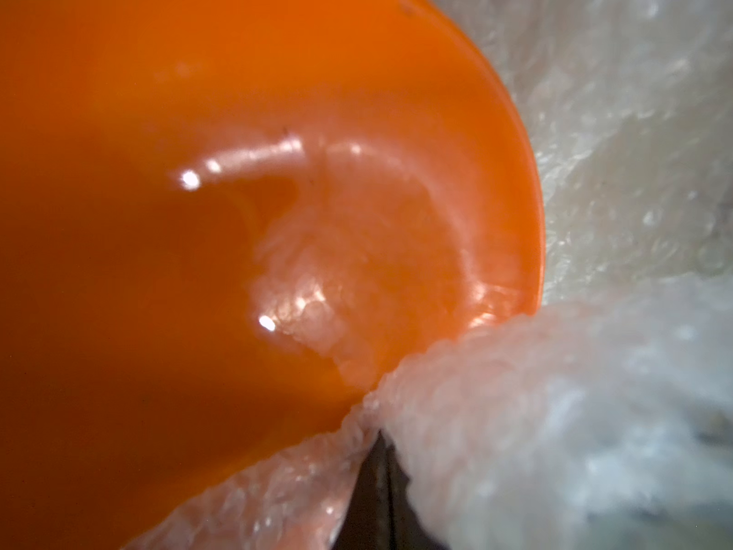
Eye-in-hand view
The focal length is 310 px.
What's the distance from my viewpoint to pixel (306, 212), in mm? 79 millimeters
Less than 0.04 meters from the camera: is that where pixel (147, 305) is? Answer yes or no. no
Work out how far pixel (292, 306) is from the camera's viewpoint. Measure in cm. 9.1 centimeters
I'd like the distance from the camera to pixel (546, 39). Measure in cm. 7.5 centimeters
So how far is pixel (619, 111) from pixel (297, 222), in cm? 12.0 centimeters
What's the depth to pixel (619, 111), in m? 0.105 meters
